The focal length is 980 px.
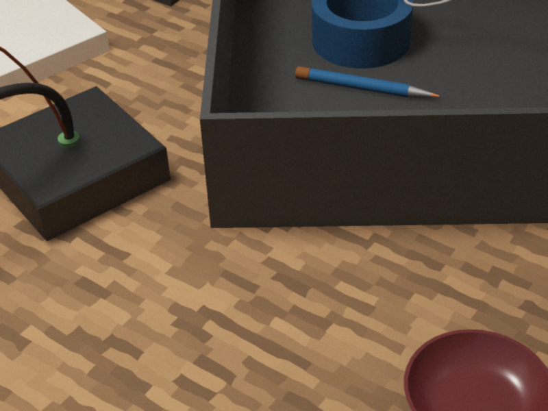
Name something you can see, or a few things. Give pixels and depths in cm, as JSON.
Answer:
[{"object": "marker", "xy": [360, 83], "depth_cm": 99.5}]

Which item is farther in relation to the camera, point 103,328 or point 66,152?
point 66,152

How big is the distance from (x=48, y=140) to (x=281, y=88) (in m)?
0.25

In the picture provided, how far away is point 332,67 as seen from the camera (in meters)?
1.03

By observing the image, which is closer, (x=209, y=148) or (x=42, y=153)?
(x=209, y=148)

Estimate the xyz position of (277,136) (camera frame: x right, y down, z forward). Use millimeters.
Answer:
(3, -56, 793)

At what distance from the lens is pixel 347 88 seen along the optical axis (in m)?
1.01

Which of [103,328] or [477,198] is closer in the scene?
[103,328]

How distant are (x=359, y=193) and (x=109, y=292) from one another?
0.23 meters

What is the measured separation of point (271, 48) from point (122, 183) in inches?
10.94

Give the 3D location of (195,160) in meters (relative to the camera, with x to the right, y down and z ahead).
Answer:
(-0.075, -0.043, 0.933)

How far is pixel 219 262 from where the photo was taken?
2.727 ft

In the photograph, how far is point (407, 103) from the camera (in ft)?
3.23

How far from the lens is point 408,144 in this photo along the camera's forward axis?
79.8 centimetres

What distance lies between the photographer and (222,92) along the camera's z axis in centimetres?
92.8

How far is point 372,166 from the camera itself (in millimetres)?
813

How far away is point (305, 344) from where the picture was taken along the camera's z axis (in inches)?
30.02

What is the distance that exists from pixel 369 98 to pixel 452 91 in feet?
0.28
